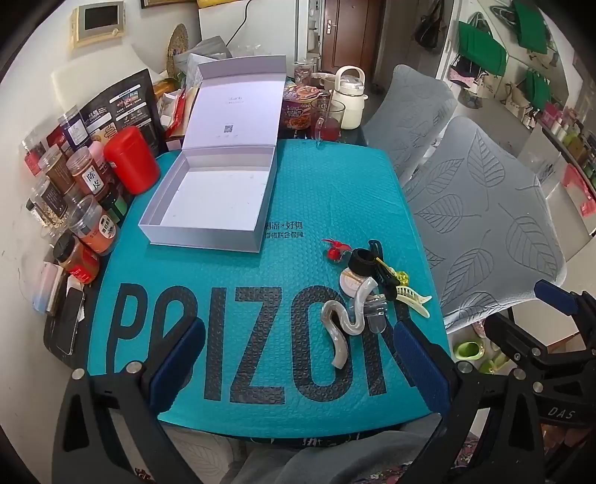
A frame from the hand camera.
Looking through the camera, the white kettle near column 350, row 97 is about 50.5 centimetres away.
Measured from the camera, the open white box near column 216, row 194 is 44.2 centimetres away.
Subtracting the depth of the point at column 399, row 261 from that of the noodle cup near column 298, row 108 gives 15.7 centimetres.
The camera is separated from the red ornament near column 333, row 250 by 35.8 centimetres.
The camera sees the teal mailer near column 261, row 283 at a depth of 34.8 centimetres.
The estimated depth of the wavy grey hair clip near column 355, row 327 from the camera is 27.2 centimetres.
Of the red canister near column 130, row 164 and the point at column 404, row 340, the one nearer the lens is the point at column 404, row 340.
In camera coordinates, the point at column 186, row 98 has a depth of 45.9 centimetres.
